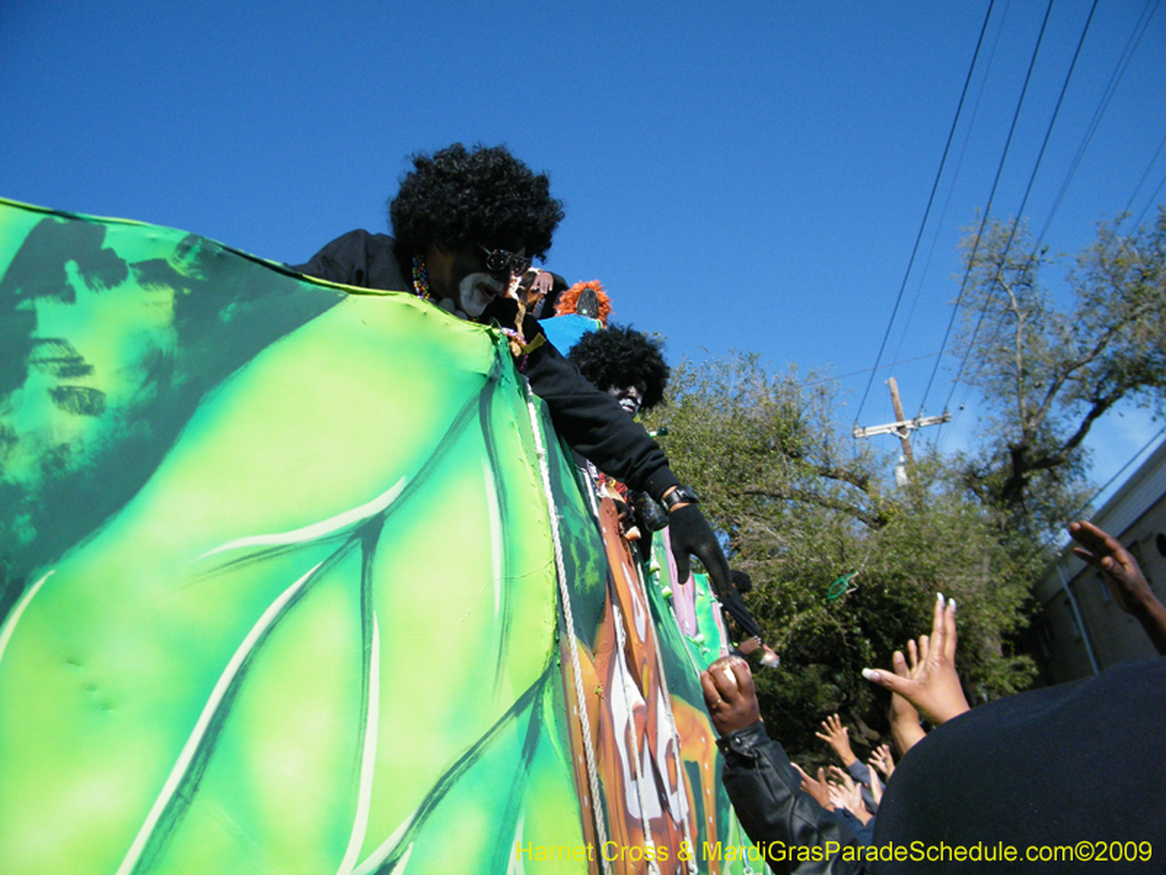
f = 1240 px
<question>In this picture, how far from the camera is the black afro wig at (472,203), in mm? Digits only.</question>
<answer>2255</answer>
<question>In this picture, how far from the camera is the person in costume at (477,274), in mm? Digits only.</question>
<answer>2238</answer>
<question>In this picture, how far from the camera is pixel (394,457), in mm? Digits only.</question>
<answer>1843</answer>
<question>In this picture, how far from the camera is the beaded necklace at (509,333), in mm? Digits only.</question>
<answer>2189</answer>
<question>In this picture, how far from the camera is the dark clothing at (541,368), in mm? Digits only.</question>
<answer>2360</answer>
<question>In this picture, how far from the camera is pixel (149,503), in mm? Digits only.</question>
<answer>1684</answer>
